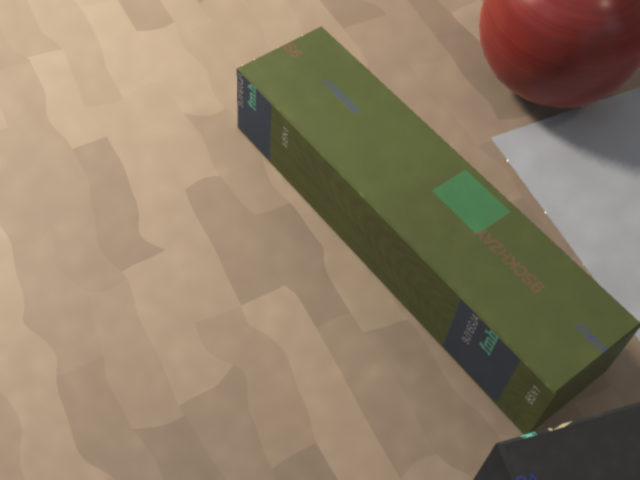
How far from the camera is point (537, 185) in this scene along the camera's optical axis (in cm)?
38.1

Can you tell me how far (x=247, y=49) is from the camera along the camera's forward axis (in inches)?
16.41

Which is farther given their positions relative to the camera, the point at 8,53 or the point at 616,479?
the point at 8,53

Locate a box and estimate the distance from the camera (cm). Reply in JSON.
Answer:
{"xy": [432, 229], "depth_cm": 31.9}

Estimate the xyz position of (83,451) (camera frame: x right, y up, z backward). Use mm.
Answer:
(-81, -73, -303)

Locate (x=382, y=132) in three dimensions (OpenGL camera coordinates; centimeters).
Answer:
(2.4, 4.2, -34.3)

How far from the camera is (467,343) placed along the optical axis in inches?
12.46

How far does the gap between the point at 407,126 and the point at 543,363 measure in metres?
0.11

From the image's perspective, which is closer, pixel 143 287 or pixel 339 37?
pixel 143 287

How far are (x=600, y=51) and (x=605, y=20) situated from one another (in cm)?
1.2

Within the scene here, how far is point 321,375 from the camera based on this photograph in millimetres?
325

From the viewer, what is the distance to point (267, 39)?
42.1cm

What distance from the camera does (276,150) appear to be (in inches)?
14.44

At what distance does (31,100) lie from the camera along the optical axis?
0.39m

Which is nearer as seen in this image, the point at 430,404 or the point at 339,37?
the point at 430,404

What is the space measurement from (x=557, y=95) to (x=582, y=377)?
0.438 feet

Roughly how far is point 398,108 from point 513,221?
0.07 metres

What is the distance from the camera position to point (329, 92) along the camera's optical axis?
0.35 meters
